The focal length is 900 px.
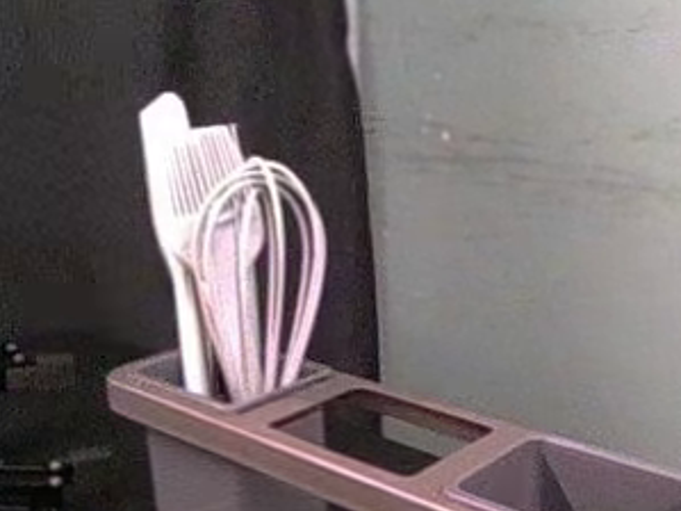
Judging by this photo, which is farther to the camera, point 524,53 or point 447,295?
point 447,295

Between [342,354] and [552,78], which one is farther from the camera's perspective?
[342,354]

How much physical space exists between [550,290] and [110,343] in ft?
1.436

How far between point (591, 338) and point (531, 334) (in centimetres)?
6.8

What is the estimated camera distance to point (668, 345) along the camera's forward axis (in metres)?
0.797

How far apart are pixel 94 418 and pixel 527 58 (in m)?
0.502

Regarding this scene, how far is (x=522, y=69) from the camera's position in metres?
0.854

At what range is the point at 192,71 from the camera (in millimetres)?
937

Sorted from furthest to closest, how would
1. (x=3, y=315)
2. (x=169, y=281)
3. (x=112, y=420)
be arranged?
(x=169, y=281)
(x=3, y=315)
(x=112, y=420)

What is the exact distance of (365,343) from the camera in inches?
40.85

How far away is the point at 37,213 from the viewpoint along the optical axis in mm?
890

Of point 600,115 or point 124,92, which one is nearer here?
point 600,115

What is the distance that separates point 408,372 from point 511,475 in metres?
0.777

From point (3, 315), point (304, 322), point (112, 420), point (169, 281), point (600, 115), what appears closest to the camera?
point (304, 322)

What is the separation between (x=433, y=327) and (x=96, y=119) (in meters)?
0.406

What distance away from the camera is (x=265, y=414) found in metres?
0.303

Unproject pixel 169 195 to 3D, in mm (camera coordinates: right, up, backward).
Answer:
(-61, 21, -338)

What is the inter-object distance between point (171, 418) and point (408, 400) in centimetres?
8.4

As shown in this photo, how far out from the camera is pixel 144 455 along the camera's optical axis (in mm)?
637

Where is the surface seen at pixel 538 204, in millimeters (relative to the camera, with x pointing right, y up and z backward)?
(193, 49, -869)

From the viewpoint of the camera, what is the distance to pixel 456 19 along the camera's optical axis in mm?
897

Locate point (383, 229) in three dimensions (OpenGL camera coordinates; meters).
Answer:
(0.050, 0.028, -1.021)

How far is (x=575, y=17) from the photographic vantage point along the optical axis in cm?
80.6
